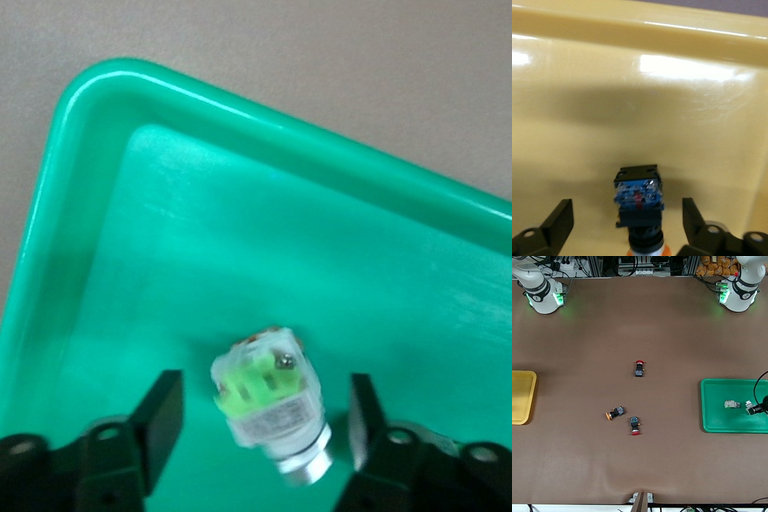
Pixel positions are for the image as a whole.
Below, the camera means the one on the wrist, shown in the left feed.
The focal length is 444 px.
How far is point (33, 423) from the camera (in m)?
0.205
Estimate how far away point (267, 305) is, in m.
0.199
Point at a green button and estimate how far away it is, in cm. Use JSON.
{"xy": [271, 400], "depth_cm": 17.8}
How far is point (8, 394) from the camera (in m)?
0.180
